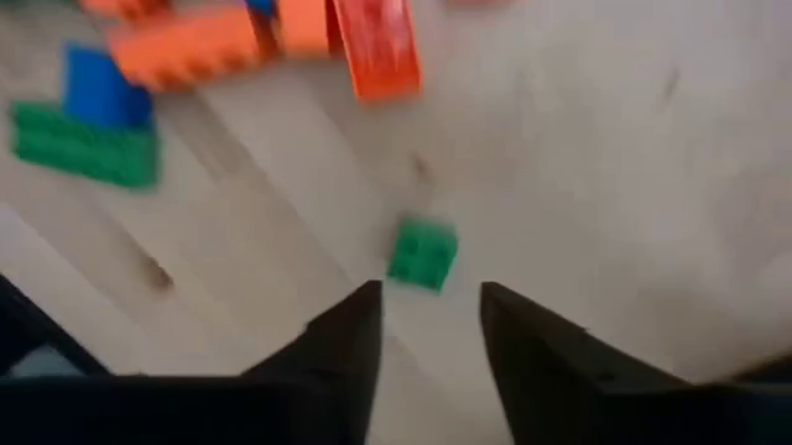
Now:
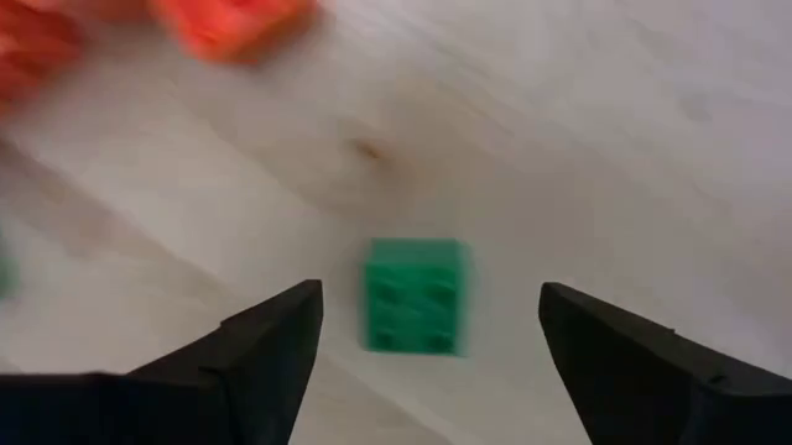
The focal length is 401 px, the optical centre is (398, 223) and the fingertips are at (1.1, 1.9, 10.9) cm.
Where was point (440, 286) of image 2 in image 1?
[444, 247]
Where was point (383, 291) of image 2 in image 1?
[407, 246]
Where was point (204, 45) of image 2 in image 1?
[359, 97]
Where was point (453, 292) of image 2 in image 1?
[446, 254]
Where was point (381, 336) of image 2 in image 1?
[402, 271]
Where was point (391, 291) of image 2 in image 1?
[412, 247]
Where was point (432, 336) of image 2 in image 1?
[429, 277]
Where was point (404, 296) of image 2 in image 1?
[418, 251]
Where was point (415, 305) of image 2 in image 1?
[423, 258]
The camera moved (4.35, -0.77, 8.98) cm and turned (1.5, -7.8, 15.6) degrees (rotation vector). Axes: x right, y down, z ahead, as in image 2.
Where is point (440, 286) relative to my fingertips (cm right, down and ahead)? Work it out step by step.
Same point in image 1: (444, 247)
Lens distortion: small
Without the rotation = (444, 247) rotated by (-1.5, 7.8, -15.6) degrees = (506, 237)
Parallax in x = 506 − 440 = 66 px
Pixels from centre = 506 − 398 = 108 px
Depth = (focal length × move right − pixels from centre × move ahead) ÷ parallax = (401 × 4.35 − 108 × 8.98) ÷ 66 = (1744.35 − 969.84) ÷ 66 = 774.51 ÷ 66 = 11.7 cm
Right of the camera = (x − centre x) × depth ÷ focal length = (440 − 398) × 11.7 ÷ 401 = 1.2 cm
Down from the camera = (y − centre y) × depth ÷ focal length = (286 − 223) × 11.7 ÷ 401 = 1.8 cm
Offset = (right, down, depth) − fingertips = (1.2, 1.8, 11.7) − (1.1, 1.9, 10.9) = (0.1, -0.1, 0.8) cm
Would the fingertips close on that exact spot? maybe
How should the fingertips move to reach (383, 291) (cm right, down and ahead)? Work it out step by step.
Same point in image 1: (407, 246)
Lens distortion: small
Without the rotation = (407, 246) rotated by (-1.5, 7.8, -15.6) degrees = (469, 246)
Parallax in x = 469 − 383 = 86 px
Pixels from centre = 469 − 398 = 71 px
Depth = (focal length × move right − pixels from centre × move ahead) ÷ parallax = (401 × 4.35 − 71 × 8.98) ÷ 86 = (1744.35 − 637.58) ÷ 86 = 1106.77 ÷ 86 = 12.9 cm
Right of the camera = (x − centre x) × depth ÷ focal length = (383 − 398) × 12.9 ÷ 401 = -0.5 cm
Down from the camera = (y − centre y) × depth ÷ focal length = (291 − 223) × 12.9 ÷ 401 = 2.2 cm
Offset = (right, down, depth) − fingertips = (-0.5, 2.2, 12.9) − (1.1, 1.9, 10.9) = (-1.6, 0.3, 2.0) cm
Would the fingertips close on that exact spot? no
